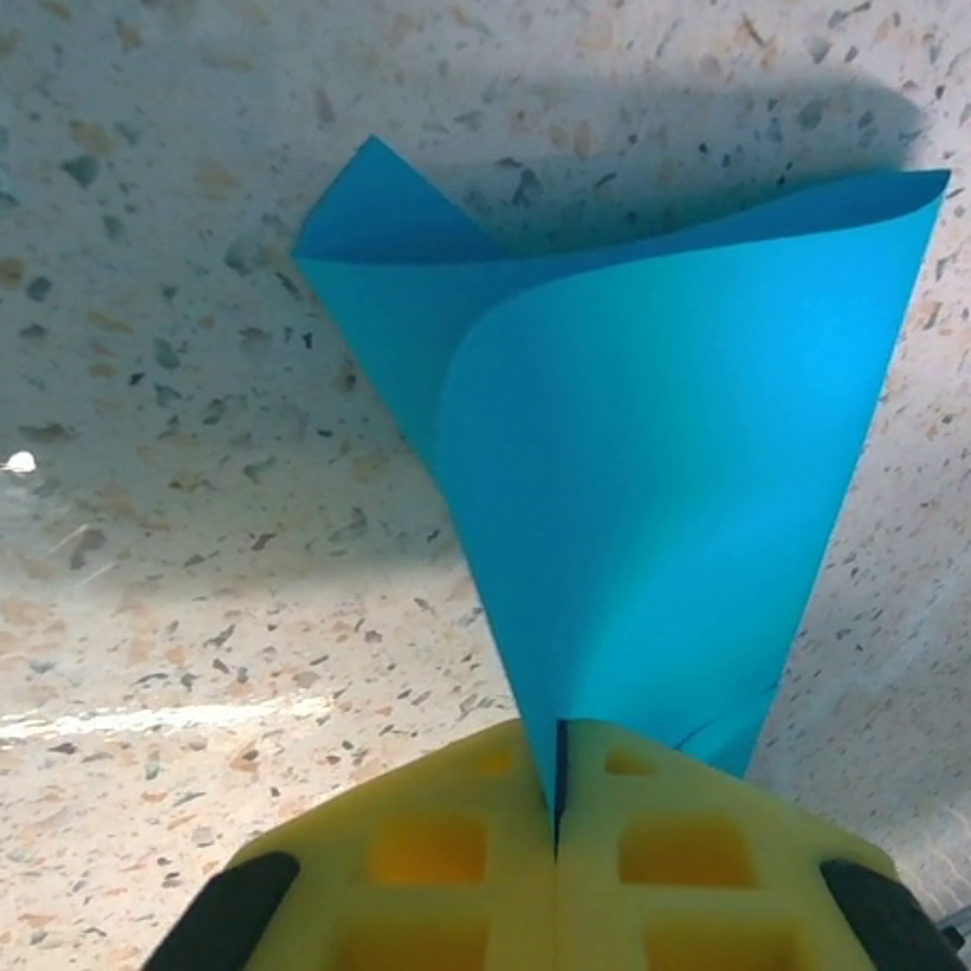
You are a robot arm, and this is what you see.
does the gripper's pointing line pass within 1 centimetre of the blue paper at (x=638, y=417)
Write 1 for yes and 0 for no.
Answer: 0
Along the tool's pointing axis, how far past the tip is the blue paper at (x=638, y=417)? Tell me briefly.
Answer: About 2.0 centimetres.
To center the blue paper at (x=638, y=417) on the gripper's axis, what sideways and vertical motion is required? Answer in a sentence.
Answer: It's 0.9 centimetres to the right and 3.4 centimetres up.
